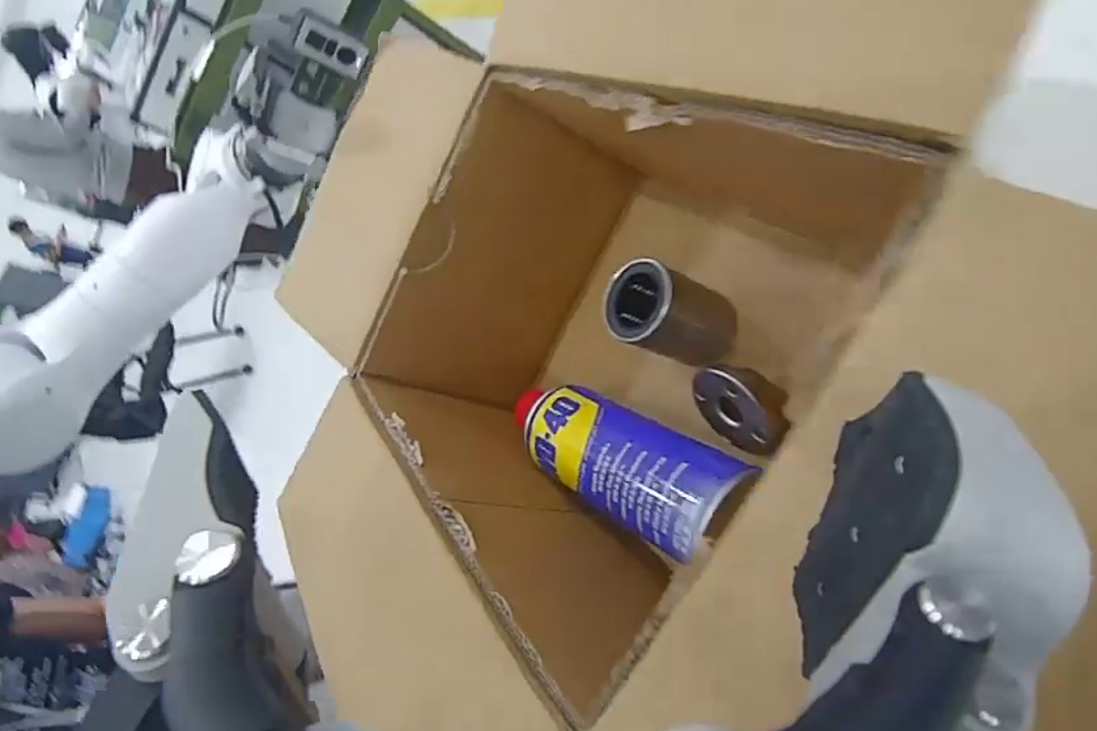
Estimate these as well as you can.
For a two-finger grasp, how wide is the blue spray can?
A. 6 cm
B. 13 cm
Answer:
A
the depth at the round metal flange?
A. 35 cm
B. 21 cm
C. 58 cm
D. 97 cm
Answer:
A
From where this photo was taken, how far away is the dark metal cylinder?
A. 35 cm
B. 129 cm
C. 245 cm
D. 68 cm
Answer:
A
